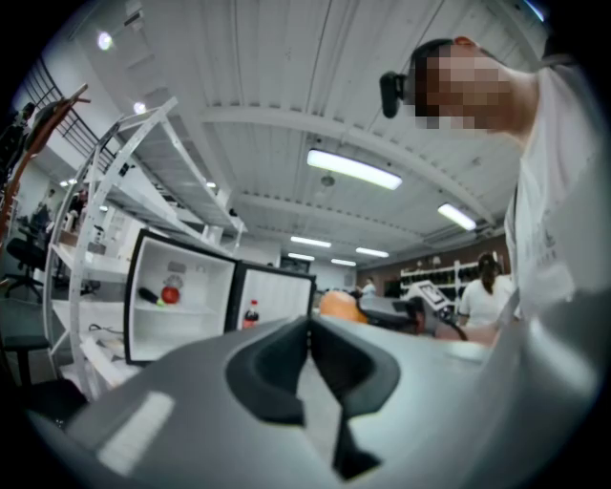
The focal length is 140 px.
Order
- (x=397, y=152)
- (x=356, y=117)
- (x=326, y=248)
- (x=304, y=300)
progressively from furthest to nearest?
(x=326, y=248) > (x=397, y=152) > (x=356, y=117) > (x=304, y=300)

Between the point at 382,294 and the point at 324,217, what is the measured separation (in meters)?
3.872

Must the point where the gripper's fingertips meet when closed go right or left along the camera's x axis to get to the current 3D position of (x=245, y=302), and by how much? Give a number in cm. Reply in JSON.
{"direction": "left", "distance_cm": 27.5}

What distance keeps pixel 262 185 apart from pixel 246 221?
69.25 inches

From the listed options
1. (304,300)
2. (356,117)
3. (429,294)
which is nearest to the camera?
(429,294)

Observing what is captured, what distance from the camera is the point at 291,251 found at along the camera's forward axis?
193.21 inches

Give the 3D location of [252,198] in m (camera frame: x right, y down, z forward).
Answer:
(-1.194, -0.999, 2.968)

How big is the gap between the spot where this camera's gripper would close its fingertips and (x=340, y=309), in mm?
101

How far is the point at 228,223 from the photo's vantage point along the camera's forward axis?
6.378 ft

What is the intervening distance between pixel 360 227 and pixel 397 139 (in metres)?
2.503

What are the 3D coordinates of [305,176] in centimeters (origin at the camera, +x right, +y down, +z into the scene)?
(-1.6, -112.7, 226.9)

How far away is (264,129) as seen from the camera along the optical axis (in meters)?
1.482

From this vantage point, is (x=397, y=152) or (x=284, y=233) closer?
(x=397, y=152)

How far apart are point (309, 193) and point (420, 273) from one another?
3.971 m

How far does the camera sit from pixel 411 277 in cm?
391.7

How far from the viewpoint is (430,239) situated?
337.4cm

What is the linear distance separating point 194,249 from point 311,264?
4588 millimetres

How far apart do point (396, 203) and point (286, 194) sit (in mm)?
2221

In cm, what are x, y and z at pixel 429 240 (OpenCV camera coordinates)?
(352.3, -9.9, 342.2)

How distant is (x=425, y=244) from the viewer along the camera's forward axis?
3595mm

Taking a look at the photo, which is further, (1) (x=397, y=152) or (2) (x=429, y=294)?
(1) (x=397, y=152)

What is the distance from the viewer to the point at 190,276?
0.594 metres

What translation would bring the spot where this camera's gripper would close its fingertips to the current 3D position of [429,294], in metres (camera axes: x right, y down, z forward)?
(0.211, 0.038, 0.094)

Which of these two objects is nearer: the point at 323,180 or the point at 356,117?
the point at 356,117

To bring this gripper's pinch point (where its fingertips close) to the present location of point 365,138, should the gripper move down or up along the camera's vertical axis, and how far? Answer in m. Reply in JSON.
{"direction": "up", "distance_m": 1.205}

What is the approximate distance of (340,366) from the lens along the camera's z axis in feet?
0.223

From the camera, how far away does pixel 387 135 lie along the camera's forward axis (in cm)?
131.3
